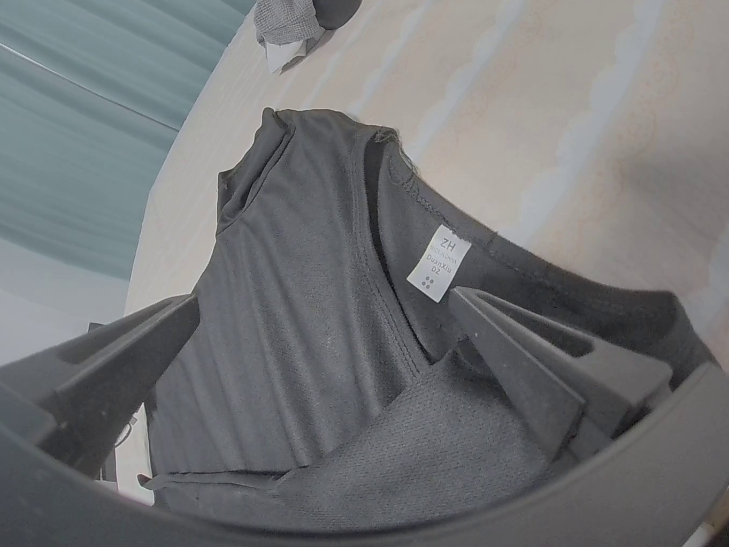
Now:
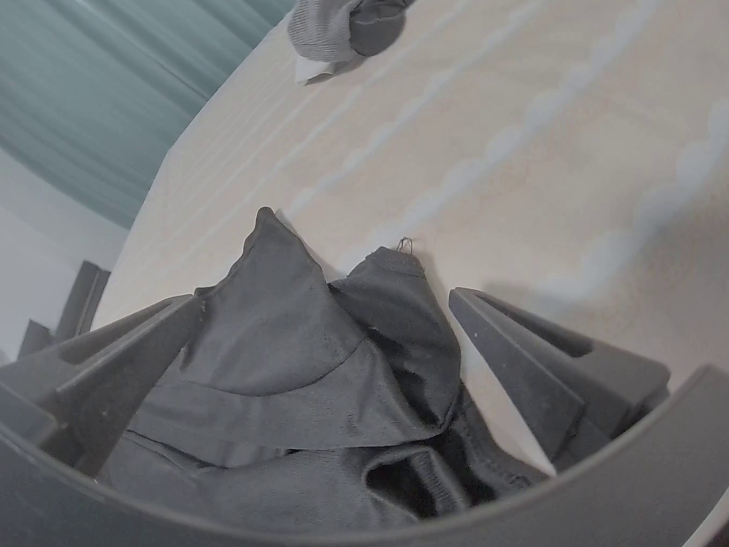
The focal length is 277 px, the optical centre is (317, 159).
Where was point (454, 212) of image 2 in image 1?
[465, 110]
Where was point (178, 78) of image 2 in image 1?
[145, 117]
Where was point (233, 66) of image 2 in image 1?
[200, 85]
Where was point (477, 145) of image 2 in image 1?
[464, 54]
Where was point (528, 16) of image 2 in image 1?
out of view
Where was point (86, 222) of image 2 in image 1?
[86, 285]
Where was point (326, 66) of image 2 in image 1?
[298, 47]
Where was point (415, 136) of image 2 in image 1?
[405, 69]
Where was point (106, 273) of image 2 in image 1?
hidden
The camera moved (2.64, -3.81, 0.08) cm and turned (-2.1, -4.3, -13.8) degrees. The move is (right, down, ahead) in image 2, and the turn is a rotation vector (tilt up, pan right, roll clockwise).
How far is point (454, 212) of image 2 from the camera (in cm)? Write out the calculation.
Same point in image 1: (465, 110)
Lens distortion: too large to triangulate
Depth: about 13.4 cm
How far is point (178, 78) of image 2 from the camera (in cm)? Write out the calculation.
Same point in image 1: (145, 117)
Lens distortion: too large to triangulate
Depth: about 151.1 cm
